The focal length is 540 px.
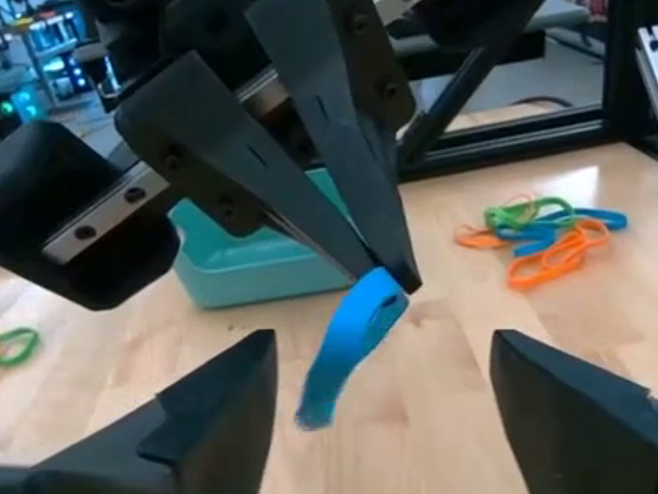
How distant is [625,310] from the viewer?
0.32 m

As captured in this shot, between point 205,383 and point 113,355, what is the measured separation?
0.33 meters

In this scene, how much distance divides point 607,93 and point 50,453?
552mm

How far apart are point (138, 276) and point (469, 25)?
0.459 ft

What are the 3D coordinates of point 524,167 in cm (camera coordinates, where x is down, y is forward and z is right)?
(-7.7, 52.4, 19.1)

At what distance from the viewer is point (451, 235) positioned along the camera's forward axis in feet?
1.43

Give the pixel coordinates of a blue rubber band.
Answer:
(353, 338)

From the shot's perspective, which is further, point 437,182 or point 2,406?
point 437,182

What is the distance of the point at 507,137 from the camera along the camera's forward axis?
0.55m

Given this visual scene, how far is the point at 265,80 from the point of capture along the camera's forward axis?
157 millimetres

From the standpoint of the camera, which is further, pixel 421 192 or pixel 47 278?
pixel 421 192

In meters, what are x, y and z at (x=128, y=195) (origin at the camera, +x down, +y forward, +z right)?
(-0.016, 0.169, -0.062)

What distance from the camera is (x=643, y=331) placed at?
0.987 ft

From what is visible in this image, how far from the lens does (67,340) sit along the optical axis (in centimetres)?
40.5

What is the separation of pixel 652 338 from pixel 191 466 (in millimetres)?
309

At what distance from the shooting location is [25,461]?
0.30 meters

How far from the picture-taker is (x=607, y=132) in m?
0.53

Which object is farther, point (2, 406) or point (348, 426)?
point (2, 406)
